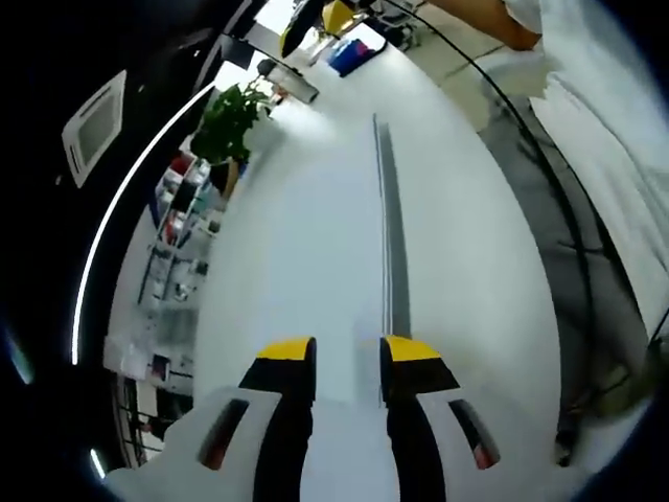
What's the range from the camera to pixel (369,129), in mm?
~279 mm
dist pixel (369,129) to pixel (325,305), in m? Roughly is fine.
~0.24 m
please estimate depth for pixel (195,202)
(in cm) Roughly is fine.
~343 cm
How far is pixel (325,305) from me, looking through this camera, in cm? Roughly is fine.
~21 cm
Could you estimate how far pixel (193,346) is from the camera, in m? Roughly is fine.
~1.35 m
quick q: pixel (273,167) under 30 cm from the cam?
nope
